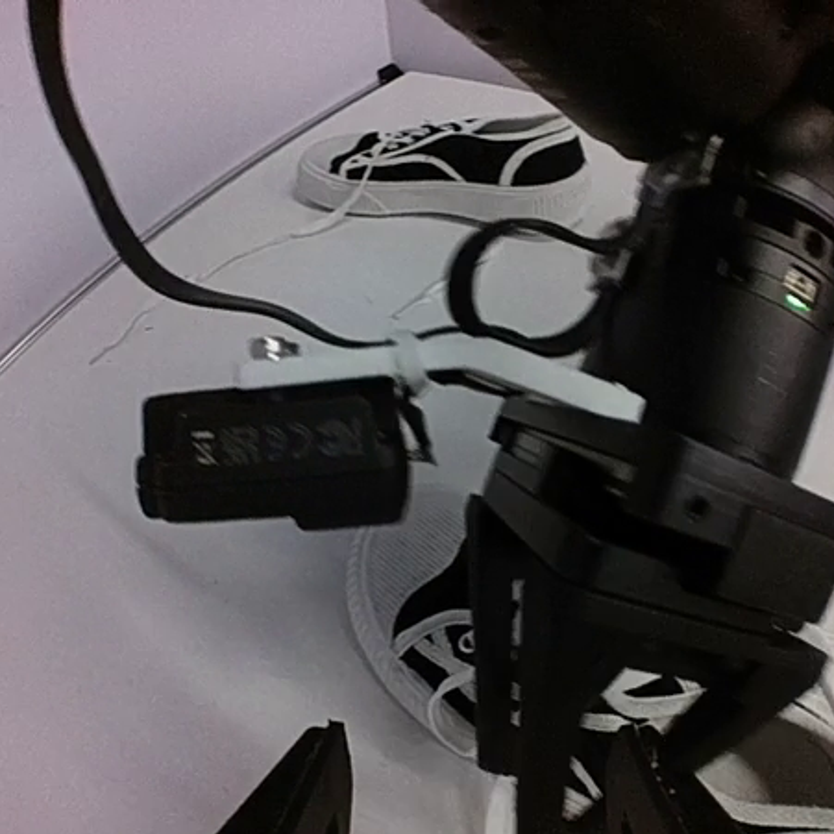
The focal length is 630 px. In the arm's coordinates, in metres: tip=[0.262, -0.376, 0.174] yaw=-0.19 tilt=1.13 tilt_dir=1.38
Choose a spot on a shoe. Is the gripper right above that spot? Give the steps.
Shoe: at (485, 167)
Spot straight below the gripper: (496, 822)
Gap right in the picture ≈ -0.003 m
Gap up in the picture ≈ 0.391 m
Picture right, in the arm's axes = (cos(yaw), sin(yaw)) = (cos(-0.19), sin(-0.19)) = (0.982, -0.189)
Picture up, in the arm's axes = (-sin(yaw), cos(yaw)) = (0.189, 0.982)
Move = gap right * picture right + gap up * picture up = -0.003 * (0.982, -0.189) + 0.391 * (0.189, 0.982) = (0.071, 0.385) m
Goal = tip + move = (0.262, -0.376) + (0.071, 0.385) = (0.333, 0.009) m
Length of the move = sqrt(0.071^2 + 0.385^2) = 0.391 m
Lined up (within 0.02 m)? 0.391 >= 0.02, so no
